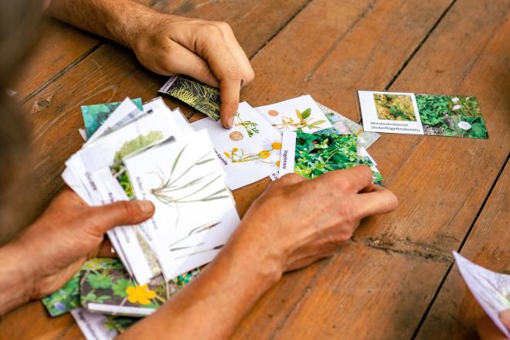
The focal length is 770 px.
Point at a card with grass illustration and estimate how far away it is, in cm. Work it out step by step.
Position in the image: (182, 199)
Endpoints: (175, 142), (195, 266)
Span in pixels = sqrt((195 - 175)^2 + (266 - 142)^2) = 126 px
Actual span: about 9.7 cm
Depth = focal length * actual span / span in pixels = 770 * 9.7 / 126 = 59.3 cm
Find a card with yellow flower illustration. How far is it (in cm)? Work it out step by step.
Position in the image: (126, 291)
Endpoints: (79, 291), (197, 274)
Span in pixels = sqrt((197 - 79)^2 + (291 - 274)^2) = 119 px
Actual span: about 8.7 cm
Depth = focal length * actual span / span in pixels = 770 * 8.7 / 119 = 56.3 cm
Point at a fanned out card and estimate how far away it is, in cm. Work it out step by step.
Position in the image: (421, 114)
Endpoints: (359, 108), (484, 122)
Span in pixels = sqrt((484 - 359)^2 + (122 - 108)^2) = 126 px
Actual span: about 11.7 cm
Depth = focal length * actual span / span in pixels = 770 * 11.7 / 126 = 71.5 cm
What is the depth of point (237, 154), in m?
0.669
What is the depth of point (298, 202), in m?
0.584
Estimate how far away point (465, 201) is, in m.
0.657
